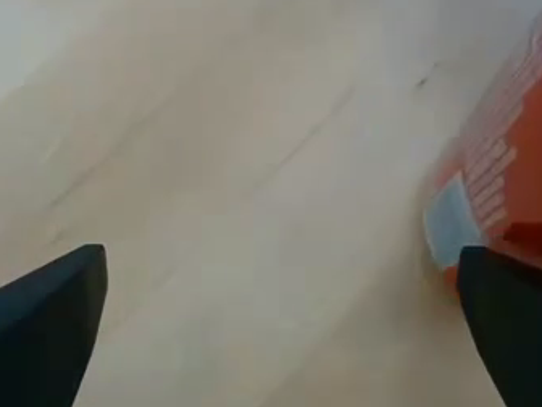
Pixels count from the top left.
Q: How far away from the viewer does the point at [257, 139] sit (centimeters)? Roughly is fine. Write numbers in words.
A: Eighteen centimetres
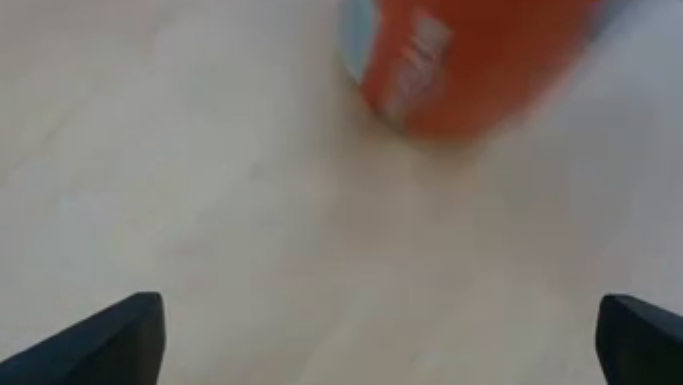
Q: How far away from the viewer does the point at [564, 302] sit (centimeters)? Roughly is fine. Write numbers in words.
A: Eighteen centimetres
